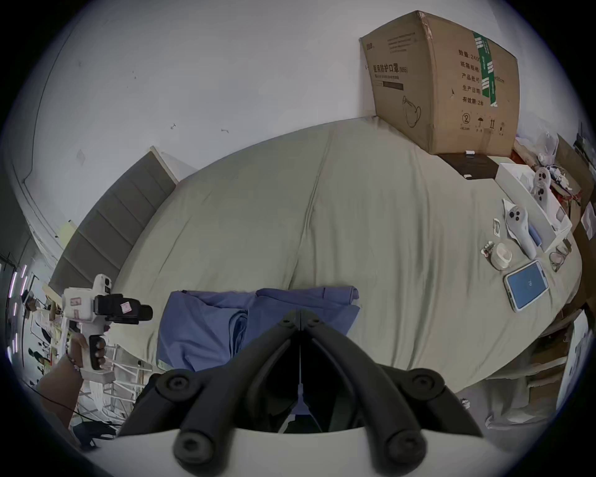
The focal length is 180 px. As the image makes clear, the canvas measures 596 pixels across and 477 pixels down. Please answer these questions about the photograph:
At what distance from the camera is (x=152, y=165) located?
0.920 metres

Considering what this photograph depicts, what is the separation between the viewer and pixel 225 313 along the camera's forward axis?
275 mm

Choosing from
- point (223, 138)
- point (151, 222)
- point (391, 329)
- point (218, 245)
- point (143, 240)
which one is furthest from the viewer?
point (223, 138)

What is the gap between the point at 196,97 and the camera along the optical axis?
0.729m

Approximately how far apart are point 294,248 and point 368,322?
0.658ft

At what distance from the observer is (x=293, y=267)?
1.081 ft

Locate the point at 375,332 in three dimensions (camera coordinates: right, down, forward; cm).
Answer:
(11.2, 13.4, 21.6)

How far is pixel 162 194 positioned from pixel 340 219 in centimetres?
127.3

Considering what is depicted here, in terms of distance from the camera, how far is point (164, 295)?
0.387 meters

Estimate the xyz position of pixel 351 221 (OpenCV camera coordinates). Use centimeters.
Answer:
(11.3, -3.7, 35.9)

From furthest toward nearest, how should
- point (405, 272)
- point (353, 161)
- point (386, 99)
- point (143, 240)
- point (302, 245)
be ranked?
point (143, 240), point (386, 99), point (353, 161), point (302, 245), point (405, 272)

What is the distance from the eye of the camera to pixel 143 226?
0.826 meters

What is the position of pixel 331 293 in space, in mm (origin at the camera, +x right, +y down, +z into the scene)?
(52, 83, 259)

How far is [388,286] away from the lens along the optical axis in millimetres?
252

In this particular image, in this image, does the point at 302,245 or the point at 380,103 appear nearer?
the point at 302,245

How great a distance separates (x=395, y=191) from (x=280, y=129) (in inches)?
34.07

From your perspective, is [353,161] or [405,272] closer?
[405,272]

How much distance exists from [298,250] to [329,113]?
0.935 m

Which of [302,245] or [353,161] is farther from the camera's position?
[353,161]

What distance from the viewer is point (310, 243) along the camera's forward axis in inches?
13.90

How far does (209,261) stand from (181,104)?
1.098 metres

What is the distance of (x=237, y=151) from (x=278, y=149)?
418 mm

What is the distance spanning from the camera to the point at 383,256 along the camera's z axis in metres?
0.287
